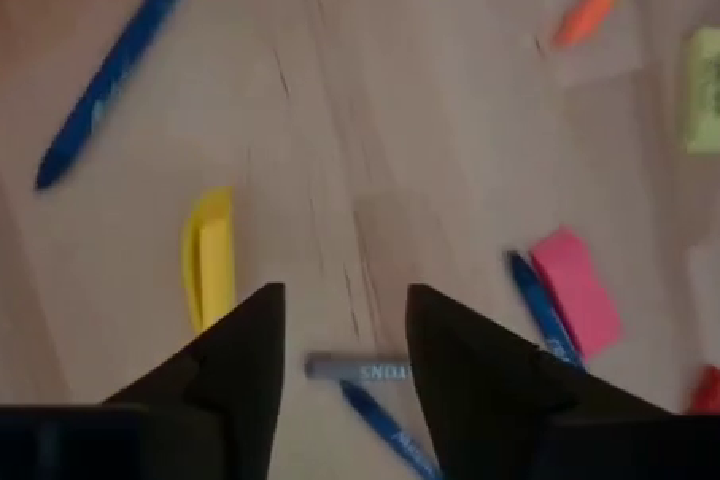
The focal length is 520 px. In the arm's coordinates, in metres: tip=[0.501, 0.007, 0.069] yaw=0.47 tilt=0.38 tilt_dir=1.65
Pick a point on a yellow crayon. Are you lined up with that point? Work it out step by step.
Yellow crayon: at (212, 256)
Going straight down, the gripper lands at: (306, 276)
Gap right in the picture ≈ -0.032 m
Gap up in the picture ≈ 0.007 m
Picture right, in the arm's axes = (cos(yaw), sin(yaw)) = (cos(0.47), sin(0.47)) = (0.892, 0.453)
Picture up, in the arm's axes = (-sin(yaw), cos(yaw)) = (-0.453, 0.892)
Move = gap right × picture right + gap up × picture up = -0.032 × (0.892, 0.453) + 0.007 × (-0.453, 0.892) = (-0.032, -0.008) m
Target = tip + move = (0.501, 0.007) + (-0.032, -0.008) = (0.469, -0.001) m
Length of the move = √((-0.032)² + (-0.008)²) = 0.033 m
Lined up (within 0.02 m)? 0.033 ≥ 0.02, so no
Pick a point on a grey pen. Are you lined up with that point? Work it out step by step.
Grey pen: at (356, 367)
Going straight down, the gripper lands at: (306, 276)
Gap right in the picture ≈ 0.019 m
Gap up in the picture ≈ -0.034 m
Picture right, in the arm's axes = (cos(yaw), sin(yaw)) = (cos(0.47), sin(0.47)) = (0.892, 0.453)
Picture up, in the arm's axes = (-sin(yaw), cos(yaw)) = (-0.453, 0.892)
Move = gap right × picture right + gap up × picture up = 0.019 × (0.892, 0.453) + (-0.034) × (-0.453, 0.892) = (0.032, -0.022) m
Target = tip + move = (0.501, 0.007) + (0.032, -0.022) = (0.533, -0.015) m
Length of the move = √(0.032² + (-0.022)²) = 0.039 m
Lined up (within 0.02 m)? 0.039 ≥ 0.02, so no
